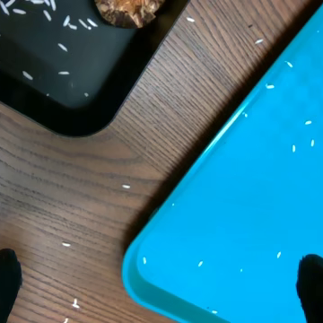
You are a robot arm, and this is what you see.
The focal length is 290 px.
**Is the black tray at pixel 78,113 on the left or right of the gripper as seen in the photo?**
Looks like left.

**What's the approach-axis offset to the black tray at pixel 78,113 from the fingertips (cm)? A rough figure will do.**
12 cm or so.

